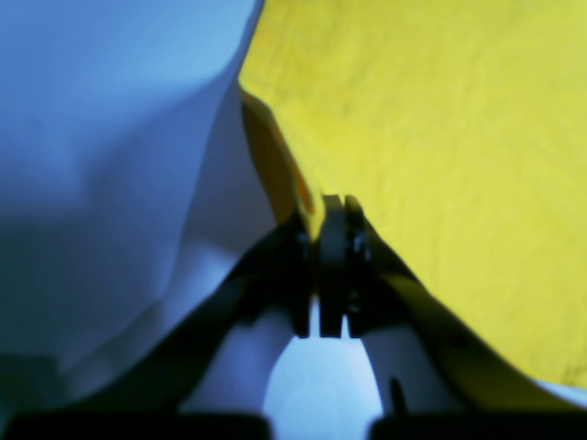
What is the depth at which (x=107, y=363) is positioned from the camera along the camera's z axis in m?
0.146

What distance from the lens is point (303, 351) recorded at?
15.7 cm

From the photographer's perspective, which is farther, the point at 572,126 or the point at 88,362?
the point at 572,126

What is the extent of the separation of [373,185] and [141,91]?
0.126m

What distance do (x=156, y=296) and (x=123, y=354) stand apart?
0.027 meters

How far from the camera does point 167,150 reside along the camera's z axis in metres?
0.167

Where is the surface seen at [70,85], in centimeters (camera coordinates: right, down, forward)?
(-10.4, -6.3, 16.5)

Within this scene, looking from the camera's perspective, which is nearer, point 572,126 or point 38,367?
point 38,367

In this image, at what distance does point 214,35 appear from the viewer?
0.181m

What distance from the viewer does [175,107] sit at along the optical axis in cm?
17.1

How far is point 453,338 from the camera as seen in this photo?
5.9 centimetres

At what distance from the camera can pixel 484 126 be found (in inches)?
7.80

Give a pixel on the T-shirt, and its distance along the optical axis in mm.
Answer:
(507,153), 197 mm

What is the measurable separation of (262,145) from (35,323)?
125mm

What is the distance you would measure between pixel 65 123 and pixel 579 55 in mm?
328

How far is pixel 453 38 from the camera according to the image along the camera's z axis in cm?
20.7

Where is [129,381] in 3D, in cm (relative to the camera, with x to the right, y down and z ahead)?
(-2.6, 2.6, 5.5)
